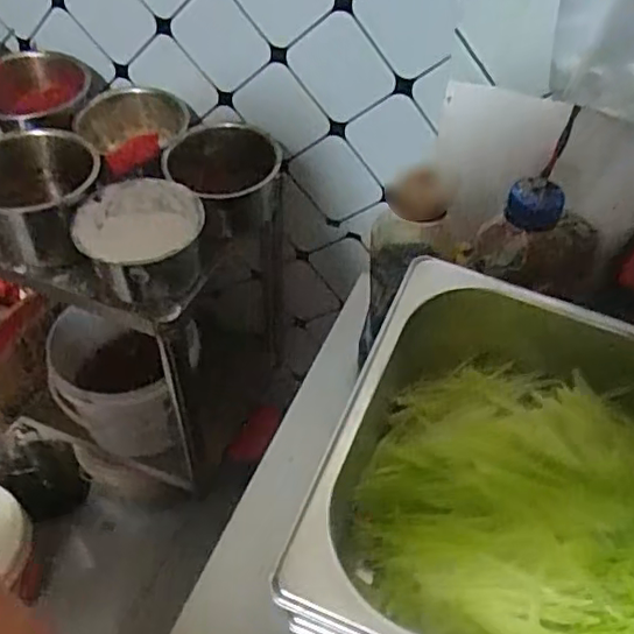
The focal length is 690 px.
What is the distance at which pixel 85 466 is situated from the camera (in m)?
1.305

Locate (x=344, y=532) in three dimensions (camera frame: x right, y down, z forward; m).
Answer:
(0.018, 0.145, 0.464)

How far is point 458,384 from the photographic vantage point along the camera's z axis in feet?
1.670

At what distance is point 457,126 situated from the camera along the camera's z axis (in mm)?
610

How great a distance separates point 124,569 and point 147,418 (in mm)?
573

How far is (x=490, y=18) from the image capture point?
0.568 meters

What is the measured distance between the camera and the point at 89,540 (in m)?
1.346

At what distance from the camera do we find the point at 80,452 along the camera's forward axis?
4.216 feet

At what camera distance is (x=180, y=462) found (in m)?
1.011

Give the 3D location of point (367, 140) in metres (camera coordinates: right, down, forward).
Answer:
(0.060, -0.210, 0.825)

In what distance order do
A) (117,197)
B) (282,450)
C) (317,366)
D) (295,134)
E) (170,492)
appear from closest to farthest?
(282,450)
(317,366)
(117,197)
(295,134)
(170,492)

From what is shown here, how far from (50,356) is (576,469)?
806 millimetres

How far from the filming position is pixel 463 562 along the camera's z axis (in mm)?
418

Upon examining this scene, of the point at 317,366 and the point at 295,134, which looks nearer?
the point at 317,366

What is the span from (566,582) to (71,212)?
587mm

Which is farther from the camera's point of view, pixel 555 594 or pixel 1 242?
pixel 1 242

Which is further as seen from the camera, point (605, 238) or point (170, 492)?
point (170, 492)

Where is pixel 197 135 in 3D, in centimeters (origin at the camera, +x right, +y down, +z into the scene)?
(-14.6, -22.1, 84.9)

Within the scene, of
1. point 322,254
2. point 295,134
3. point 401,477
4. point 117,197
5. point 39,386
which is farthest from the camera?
point 39,386

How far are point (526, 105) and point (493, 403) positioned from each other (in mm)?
250

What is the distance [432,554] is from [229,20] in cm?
62.0

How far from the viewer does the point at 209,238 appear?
79.9cm
